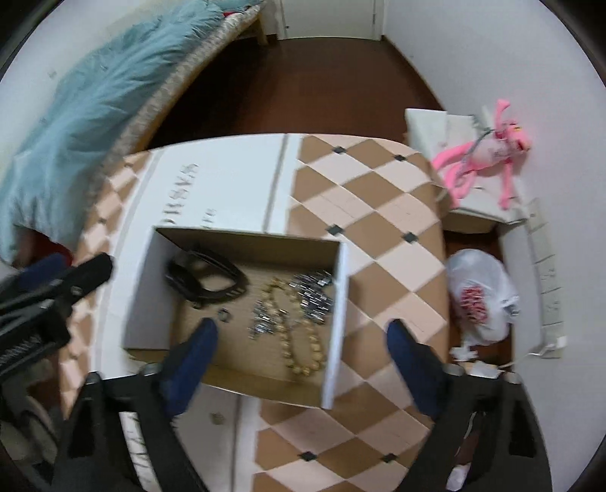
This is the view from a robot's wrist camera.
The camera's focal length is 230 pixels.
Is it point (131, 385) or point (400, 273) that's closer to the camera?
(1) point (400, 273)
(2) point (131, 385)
2
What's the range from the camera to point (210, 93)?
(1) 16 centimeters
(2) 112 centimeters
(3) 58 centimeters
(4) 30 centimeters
2
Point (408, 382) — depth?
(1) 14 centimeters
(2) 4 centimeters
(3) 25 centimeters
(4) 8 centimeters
4
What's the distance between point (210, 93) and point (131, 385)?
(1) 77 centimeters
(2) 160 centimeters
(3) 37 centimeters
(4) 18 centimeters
2
